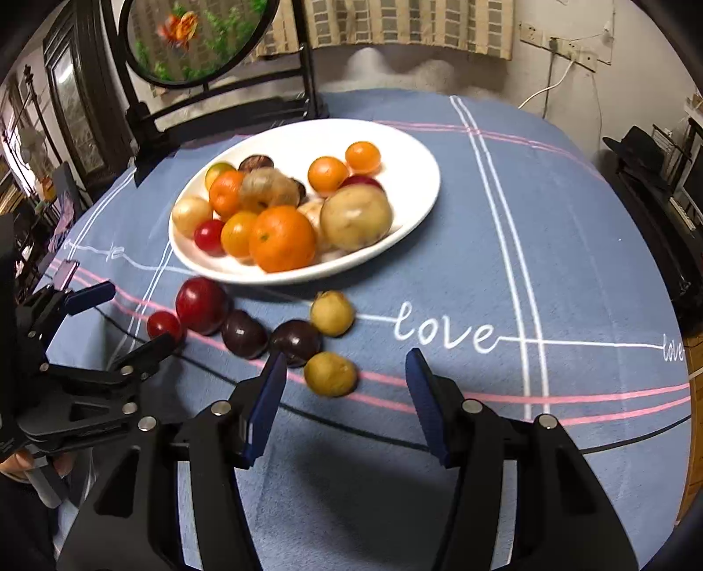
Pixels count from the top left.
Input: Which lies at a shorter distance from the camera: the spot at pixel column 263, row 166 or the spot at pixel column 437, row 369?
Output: Pretty sure it's the spot at pixel column 437, row 369.
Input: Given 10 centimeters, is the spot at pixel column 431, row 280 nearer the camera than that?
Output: no
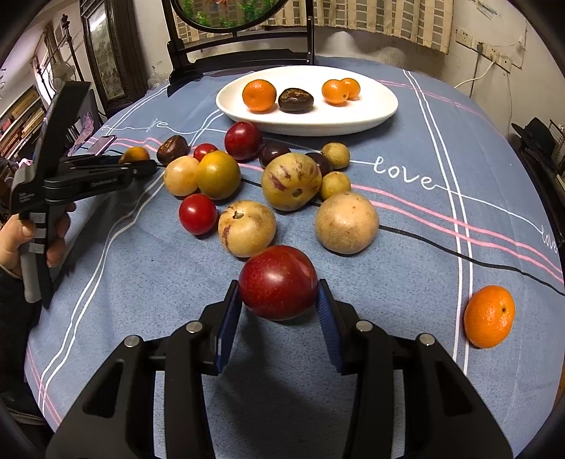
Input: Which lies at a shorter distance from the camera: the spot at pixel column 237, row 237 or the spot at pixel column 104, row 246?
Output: Pretty sure it's the spot at pixel column 237, row 237.
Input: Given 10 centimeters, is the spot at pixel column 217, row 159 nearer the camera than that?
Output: no
